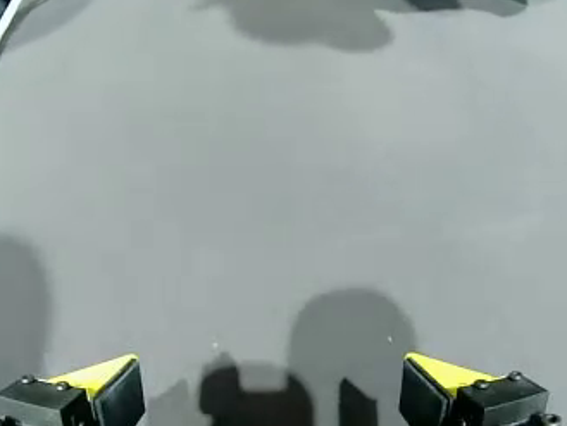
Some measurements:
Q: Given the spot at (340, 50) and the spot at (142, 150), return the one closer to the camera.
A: The spot at (142, 150).
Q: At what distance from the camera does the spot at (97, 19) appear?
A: About 34.3 cm from the camera.
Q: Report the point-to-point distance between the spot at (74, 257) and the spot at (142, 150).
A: I get 9.2 cm.
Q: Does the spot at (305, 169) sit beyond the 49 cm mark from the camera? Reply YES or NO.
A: NO
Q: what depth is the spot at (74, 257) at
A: Roughly 21.9 cm.
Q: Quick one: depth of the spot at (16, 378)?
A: I'd say 18.2 cm.
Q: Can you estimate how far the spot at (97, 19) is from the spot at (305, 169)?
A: Roughly 32.0 cm in a straight line.
